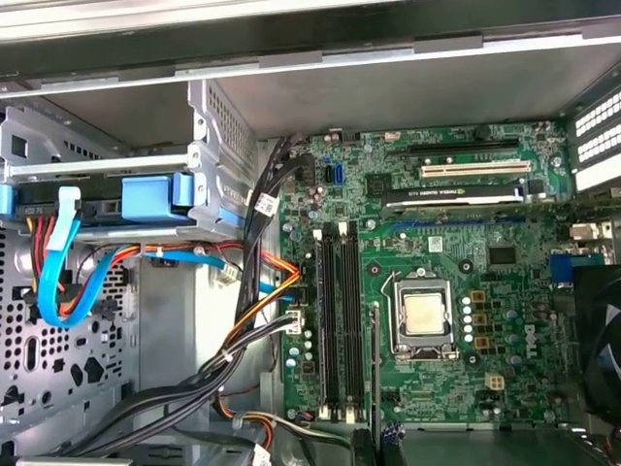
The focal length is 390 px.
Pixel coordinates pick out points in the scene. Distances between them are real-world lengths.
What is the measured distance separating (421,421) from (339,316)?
0.10 metres

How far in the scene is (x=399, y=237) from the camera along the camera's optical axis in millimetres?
302

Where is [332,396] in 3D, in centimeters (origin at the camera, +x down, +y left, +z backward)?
(12.2, -1.8, -29.6)

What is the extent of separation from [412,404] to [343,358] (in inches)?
2.49

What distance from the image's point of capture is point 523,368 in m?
0.29

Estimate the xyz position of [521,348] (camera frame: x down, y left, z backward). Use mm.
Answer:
(85, -164, -294)

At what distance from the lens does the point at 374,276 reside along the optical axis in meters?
0.30

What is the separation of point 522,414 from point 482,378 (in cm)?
4.0

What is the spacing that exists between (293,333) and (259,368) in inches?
1.52

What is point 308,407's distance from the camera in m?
0.30

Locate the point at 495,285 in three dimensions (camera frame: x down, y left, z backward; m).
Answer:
(0.037, -0.145, -0.299)

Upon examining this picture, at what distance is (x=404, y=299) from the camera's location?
0.976 feet

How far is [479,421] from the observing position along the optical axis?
0.29 metres

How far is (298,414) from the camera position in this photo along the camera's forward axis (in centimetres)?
29.8

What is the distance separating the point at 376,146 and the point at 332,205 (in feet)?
0.20

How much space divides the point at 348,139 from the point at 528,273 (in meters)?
0.17

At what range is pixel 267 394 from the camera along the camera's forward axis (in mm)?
300

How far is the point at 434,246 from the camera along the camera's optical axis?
30.2 cm
